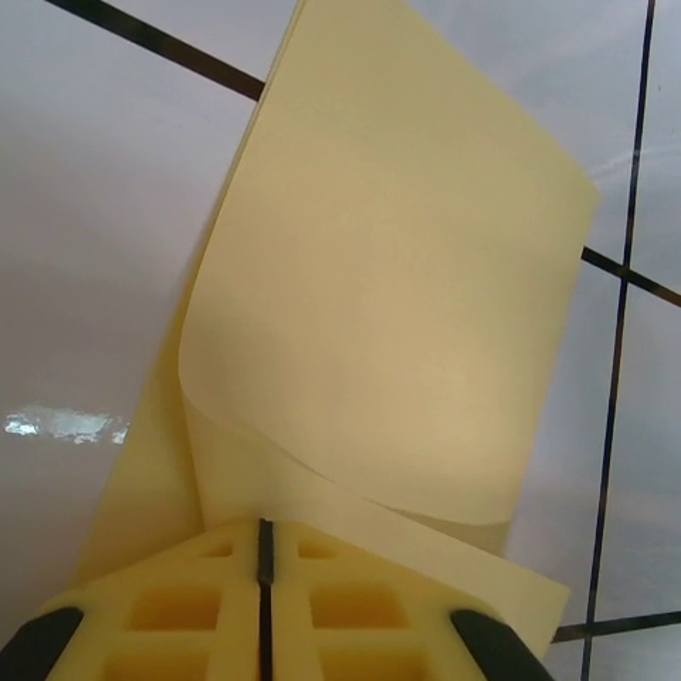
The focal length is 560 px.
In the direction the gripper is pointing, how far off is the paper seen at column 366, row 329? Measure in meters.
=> Estimated 0.030 m.
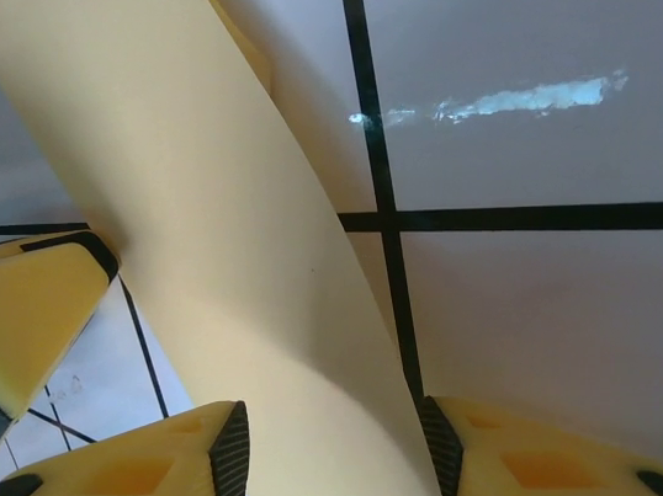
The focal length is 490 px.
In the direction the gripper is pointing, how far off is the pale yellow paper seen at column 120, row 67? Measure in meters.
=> Estimated 0.060 m.
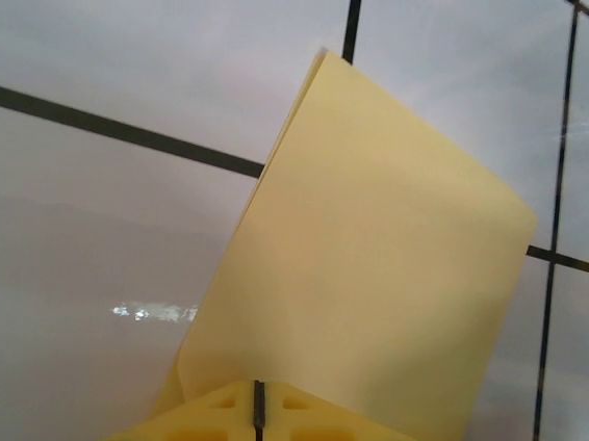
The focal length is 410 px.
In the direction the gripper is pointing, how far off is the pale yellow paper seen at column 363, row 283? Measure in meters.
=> Estimated 0.030 m.
